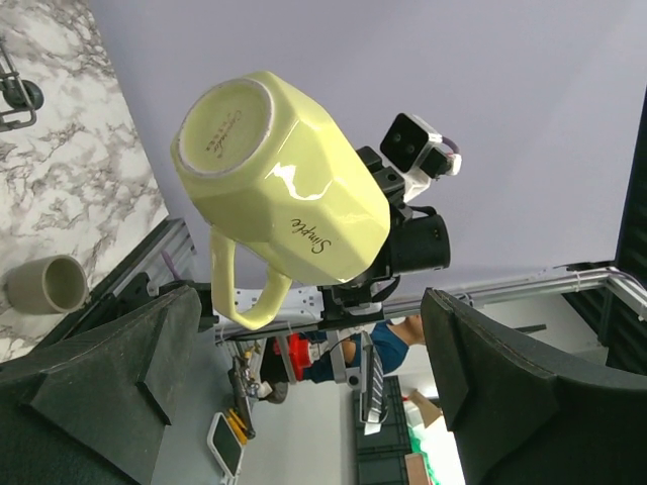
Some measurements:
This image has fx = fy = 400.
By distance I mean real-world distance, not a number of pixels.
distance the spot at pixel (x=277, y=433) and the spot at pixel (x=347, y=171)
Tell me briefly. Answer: Around 290.1 centimeters.
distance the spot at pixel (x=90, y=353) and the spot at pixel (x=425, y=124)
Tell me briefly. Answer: Around 32.3 centimeters.
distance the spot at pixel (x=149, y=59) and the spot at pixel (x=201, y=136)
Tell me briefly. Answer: Around 69.6 centimeters.
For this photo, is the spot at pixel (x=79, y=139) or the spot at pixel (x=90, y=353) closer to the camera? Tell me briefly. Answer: Should be the spot at pixel (x=90, y=353).
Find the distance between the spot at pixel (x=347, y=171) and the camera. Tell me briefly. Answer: About 18.6 centimeters.
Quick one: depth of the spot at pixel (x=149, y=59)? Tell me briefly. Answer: 72.6 centimeters from the camera.
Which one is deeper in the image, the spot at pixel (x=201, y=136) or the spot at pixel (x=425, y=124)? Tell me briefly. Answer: The spot at pixel (x=425, y=124), by depth.
